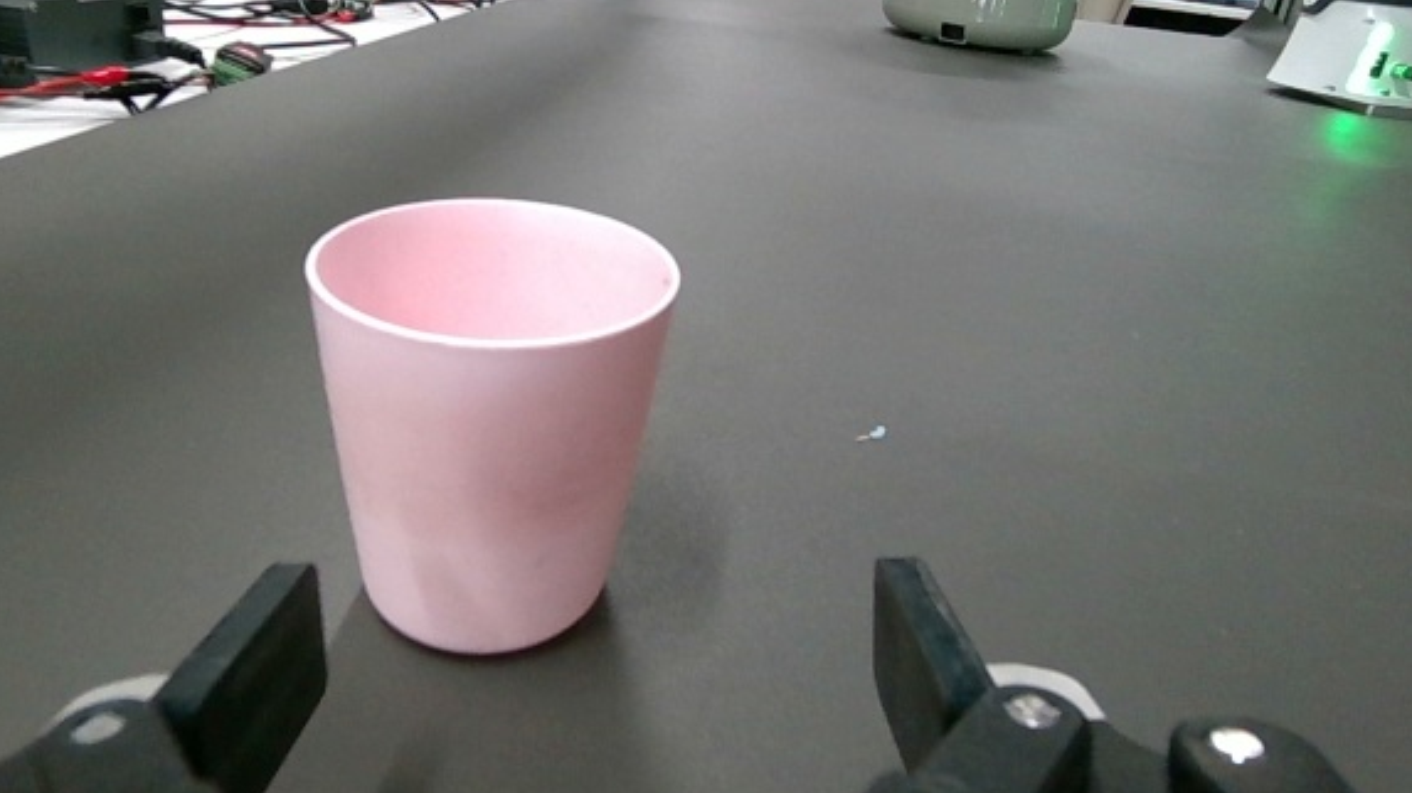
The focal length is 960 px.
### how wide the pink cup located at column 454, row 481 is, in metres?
I'd put it at 0.061 m.

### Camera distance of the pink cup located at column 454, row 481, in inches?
Looks like 7.0 in.

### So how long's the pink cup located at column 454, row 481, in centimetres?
It comes to about 10.0 cm.

